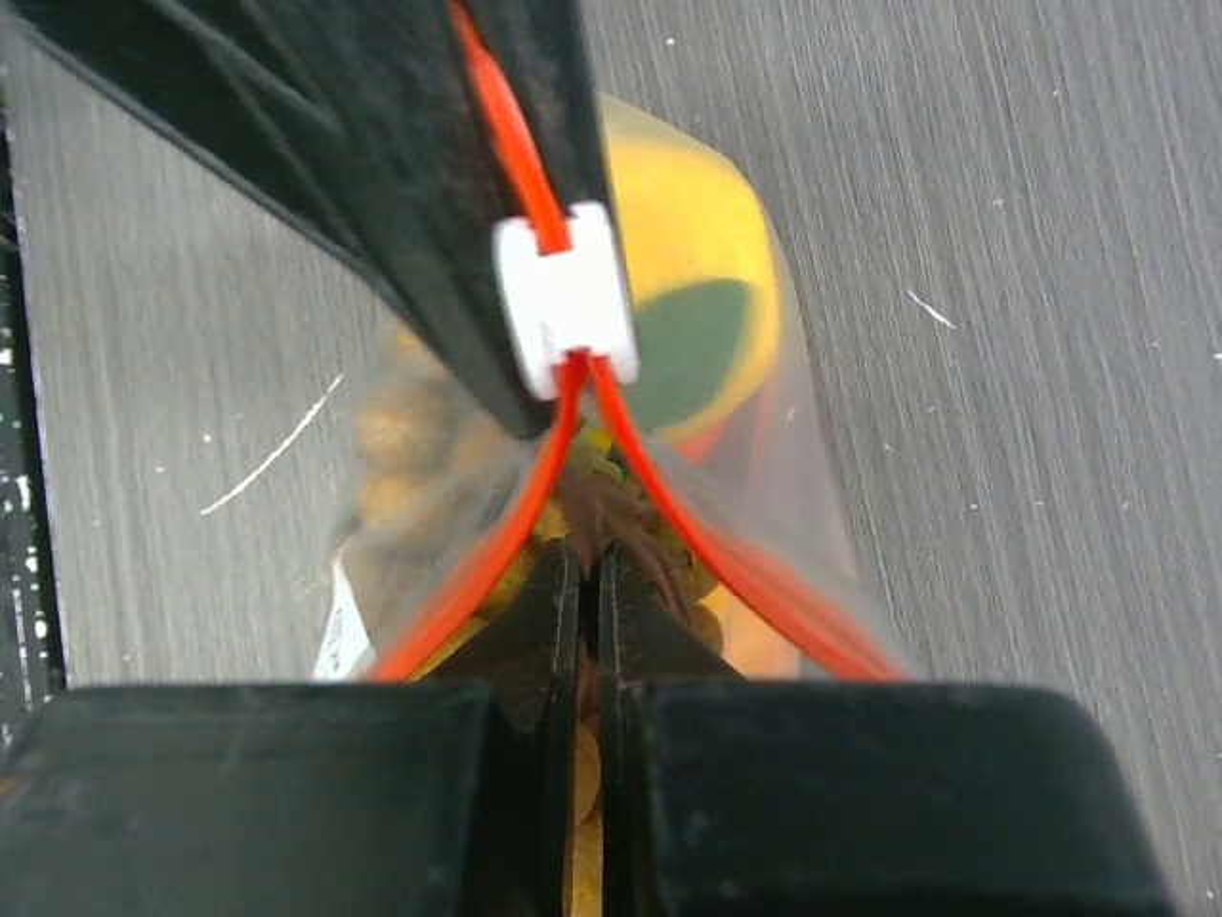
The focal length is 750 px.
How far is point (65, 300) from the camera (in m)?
0.31
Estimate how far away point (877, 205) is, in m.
0.32
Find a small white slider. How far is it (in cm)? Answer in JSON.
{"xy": [564, 287], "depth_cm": 6.4}
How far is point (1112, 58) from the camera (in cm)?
32.1
